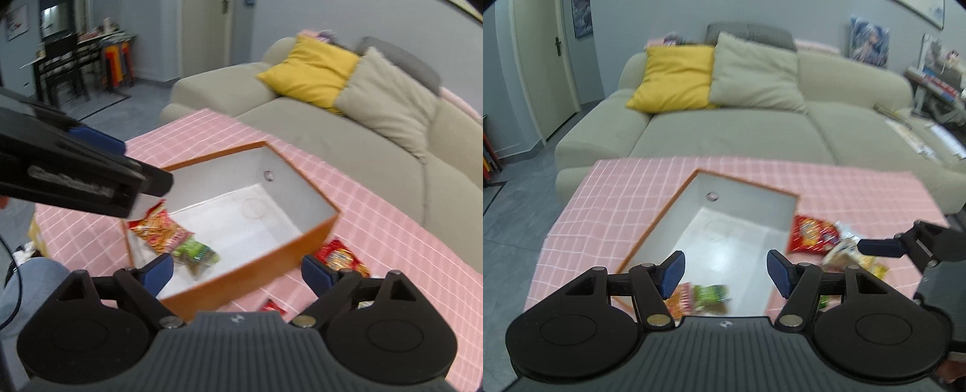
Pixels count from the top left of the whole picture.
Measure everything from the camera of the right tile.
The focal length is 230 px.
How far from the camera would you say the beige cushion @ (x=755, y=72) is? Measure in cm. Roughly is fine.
Its depth is about 88 centimeters.
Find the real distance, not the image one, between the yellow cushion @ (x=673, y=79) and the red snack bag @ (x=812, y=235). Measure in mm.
Around 880 millimeters, point to point.
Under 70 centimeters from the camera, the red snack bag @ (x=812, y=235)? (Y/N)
Y
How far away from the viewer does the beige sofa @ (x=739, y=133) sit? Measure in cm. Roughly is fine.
Close to 77 centimeters.
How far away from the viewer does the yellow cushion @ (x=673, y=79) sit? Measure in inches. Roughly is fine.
Close to 35 inches.
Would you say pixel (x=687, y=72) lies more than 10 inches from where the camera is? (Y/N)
Y
